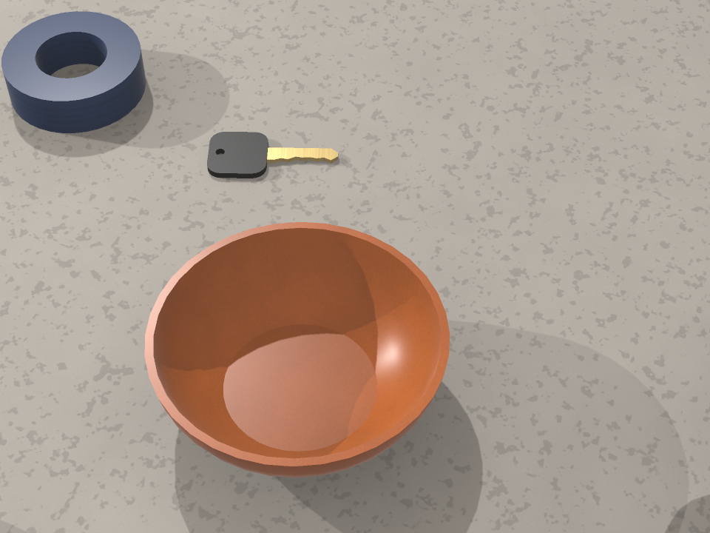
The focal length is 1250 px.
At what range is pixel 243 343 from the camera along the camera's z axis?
0.474 m

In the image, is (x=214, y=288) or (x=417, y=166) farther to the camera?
(x=417, y=166)

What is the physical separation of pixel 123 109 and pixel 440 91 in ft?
0.471

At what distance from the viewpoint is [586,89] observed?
1.883 feet

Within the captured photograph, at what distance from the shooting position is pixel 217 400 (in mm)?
455

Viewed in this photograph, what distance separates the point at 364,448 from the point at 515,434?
71mm

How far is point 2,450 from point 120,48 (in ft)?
0.659

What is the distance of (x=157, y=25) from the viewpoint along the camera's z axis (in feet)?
1.979

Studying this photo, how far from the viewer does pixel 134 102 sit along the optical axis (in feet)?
1.848

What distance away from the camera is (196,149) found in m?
0.548

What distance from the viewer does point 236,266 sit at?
47.3 cm

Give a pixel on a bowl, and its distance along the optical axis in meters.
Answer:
(297, 348), 0.473 meters

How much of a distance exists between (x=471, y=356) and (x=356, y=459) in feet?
0.277

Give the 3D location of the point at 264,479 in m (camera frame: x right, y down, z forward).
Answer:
(-0.032, 0.075, 0.441)

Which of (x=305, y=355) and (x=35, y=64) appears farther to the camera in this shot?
(x=35, y=64)

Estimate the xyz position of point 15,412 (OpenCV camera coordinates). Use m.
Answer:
(-0.124, 0.054, 0.459)

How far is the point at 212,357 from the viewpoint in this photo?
46.5 centimetres
